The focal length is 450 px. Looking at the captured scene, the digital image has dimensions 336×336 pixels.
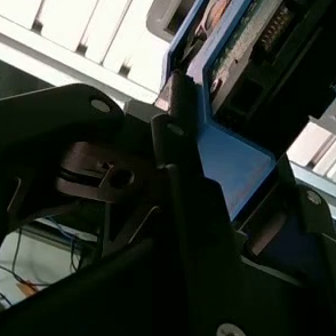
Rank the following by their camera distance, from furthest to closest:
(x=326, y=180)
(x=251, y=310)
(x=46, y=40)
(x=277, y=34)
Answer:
(x=326, y=180)
(x=46, y=40)
(x=277, y=34)
(x=251, y=310)

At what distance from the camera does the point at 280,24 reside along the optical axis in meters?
0.12

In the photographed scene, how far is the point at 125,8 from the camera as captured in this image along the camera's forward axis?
0.36 m

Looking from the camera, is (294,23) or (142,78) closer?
(294,23)

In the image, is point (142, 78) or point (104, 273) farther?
point (142, 78)

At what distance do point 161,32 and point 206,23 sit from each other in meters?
0.16

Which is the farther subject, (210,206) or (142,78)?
(142,78)

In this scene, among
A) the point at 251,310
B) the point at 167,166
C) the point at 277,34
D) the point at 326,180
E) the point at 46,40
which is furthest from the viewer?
the point at 326,180

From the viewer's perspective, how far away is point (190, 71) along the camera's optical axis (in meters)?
0.18

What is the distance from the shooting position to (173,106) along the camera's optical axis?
5.35 inches

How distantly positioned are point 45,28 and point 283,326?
0.35 m

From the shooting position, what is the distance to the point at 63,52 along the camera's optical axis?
38.7cm

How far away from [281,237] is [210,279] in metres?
0.05

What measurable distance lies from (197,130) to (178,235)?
0.173 ft

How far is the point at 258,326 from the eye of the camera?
73mm

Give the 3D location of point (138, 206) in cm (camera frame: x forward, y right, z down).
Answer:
(10.9, -0.7, 0.9)

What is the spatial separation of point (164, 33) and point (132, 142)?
27.1cm

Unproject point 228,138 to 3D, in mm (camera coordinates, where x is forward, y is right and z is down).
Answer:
(130, 17, -8)

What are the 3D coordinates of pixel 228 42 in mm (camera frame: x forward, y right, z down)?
(156, 21, -44)

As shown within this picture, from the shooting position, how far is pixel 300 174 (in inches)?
17.16

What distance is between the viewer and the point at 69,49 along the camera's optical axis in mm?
386

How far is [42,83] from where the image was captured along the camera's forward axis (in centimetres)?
125.6
